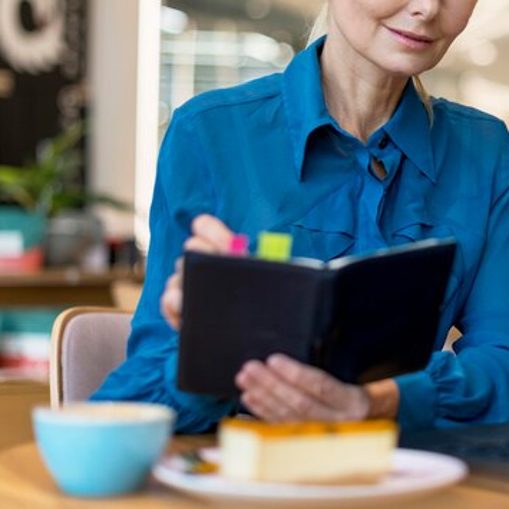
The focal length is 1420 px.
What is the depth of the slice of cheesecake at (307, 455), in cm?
92.6
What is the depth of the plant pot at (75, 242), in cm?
475.4
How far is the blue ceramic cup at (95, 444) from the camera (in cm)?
92.3
